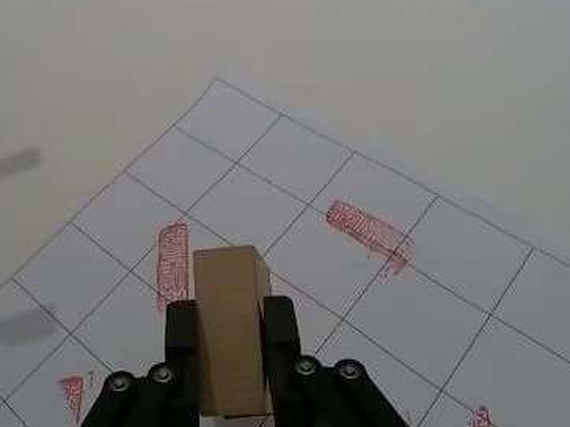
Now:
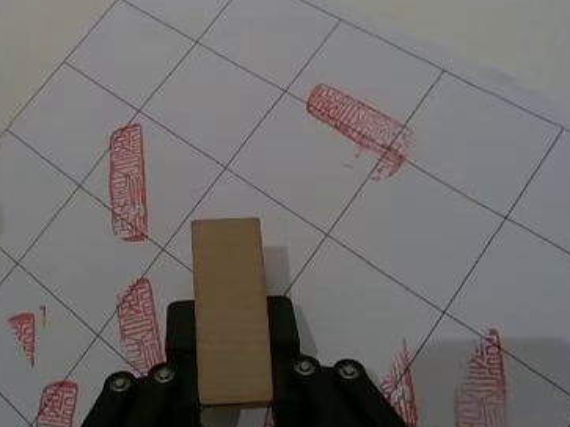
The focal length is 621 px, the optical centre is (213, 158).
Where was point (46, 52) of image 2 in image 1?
[109, 162]
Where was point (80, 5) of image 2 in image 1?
[141, 128]
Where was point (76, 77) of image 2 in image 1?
[133, 183]
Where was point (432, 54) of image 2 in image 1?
[427, 183]
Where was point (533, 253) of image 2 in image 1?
[513, 344]
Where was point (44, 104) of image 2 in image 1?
[105, 203]
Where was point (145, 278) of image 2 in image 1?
hidden
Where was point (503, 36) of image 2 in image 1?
[483, 173]
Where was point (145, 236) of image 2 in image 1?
hidden
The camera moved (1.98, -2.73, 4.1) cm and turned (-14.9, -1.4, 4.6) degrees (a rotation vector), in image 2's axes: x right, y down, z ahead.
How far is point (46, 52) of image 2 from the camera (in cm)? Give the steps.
In image 1: (109, 162)
Lens distortion: small
With the camera's turn undone = (109, 162) rotated by (14.9, 1.4, -4.6) degrees = (116, 6)
Parallax in x = 116 − 46 = 70 px
Pixels from centre = 116 − 213 = -97 px
Depth = (focal length × move right − pixels from centre × move ahead) / parallax = (621 × 1.98 − (-97) × 4.1) / 70 = (1229.58 − (-397.7)) / 70 = 1627.28 / 70 = 23.2 cm
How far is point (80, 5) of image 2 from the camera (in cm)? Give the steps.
In image 1: (141, 128)
Lens distortion: small
With the camera's turn undone = (141, 128) rotated by (14.9, 1.4, -4.6) degrees = (144, -34)
Parallax in x = 144 − 80 = 64 px
Pixels from centre = 144 − 213 = -69 px
Depth = (focal length × move right − pixels from centre × move ahead) / parallax = (621 × 1.98 − (-69) × 4.1) / 64 = (1229.58 − (-282.9)) / 64 = 1512.48 / 64 = 23.6 cm
